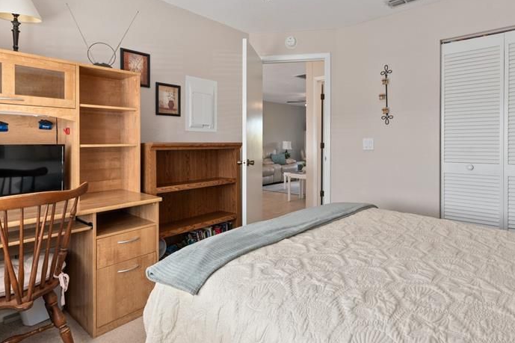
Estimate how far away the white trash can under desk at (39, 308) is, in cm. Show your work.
Edge pixels: (21, 319), (62, 295)
Physical size ≈ 29.7 cm
Size in the image = √((62 - 21)² + (319 - 295)²) = 48 px
Focal length ≈ 330 px
Depth = focal length · physical size / size in the image = 330 · 29.7 / 48 = 204.2 cm
